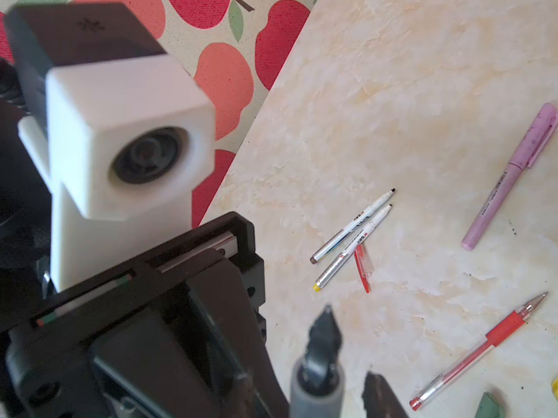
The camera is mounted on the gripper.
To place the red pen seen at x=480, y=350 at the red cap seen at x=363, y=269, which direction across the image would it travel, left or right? Left.
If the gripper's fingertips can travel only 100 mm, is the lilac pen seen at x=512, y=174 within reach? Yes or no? No.
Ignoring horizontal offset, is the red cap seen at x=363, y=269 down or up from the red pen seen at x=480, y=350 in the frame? Up.
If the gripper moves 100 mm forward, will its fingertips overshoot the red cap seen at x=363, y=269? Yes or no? No.
